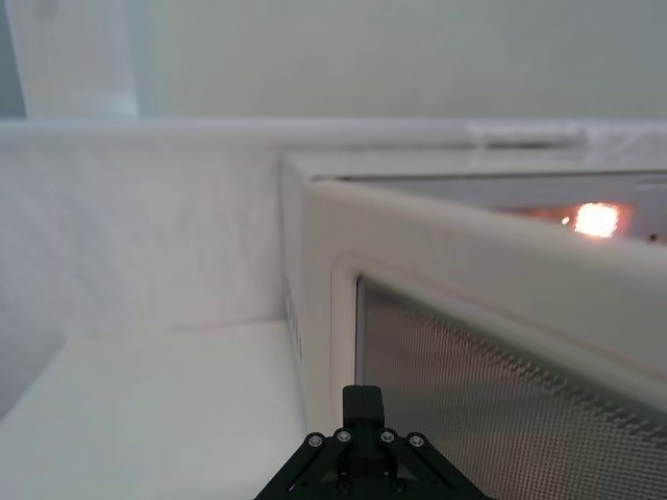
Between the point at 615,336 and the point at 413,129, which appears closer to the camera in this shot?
the point at 615,336

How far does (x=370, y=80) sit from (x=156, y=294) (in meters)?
0.466

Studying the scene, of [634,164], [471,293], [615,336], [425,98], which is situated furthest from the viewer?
[425,98]

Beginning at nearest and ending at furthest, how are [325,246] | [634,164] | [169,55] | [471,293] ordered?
[471,293]
[325,246]
[634,164]
[169,55]

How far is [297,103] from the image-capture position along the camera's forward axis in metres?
0.646

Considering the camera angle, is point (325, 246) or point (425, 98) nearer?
point (325, 246)

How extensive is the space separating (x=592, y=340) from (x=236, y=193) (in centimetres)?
48.6

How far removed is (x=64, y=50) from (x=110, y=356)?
420 millimetres

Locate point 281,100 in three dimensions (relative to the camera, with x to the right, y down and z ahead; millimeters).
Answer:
(-85, -232, 639)

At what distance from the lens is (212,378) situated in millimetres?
498

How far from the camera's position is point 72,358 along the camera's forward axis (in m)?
0.532

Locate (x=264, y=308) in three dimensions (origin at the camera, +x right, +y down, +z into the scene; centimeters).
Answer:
(-11.2, 9.0, 63.6)

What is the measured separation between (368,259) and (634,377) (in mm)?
150

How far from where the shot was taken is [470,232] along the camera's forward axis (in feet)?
0.636

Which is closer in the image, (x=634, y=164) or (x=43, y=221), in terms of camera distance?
(x=634, y=164)

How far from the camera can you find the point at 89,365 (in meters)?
0.520

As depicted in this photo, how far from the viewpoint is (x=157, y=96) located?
0.596 metres

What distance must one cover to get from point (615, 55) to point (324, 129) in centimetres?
61.4

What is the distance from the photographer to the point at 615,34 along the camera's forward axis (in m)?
0.761

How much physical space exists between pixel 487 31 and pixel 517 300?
0.671 m

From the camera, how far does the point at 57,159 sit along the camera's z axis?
50.0 centimetres

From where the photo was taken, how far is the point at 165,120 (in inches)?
20.67

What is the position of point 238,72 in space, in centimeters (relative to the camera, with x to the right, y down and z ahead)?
(-14.7, -26.5, 61.3)
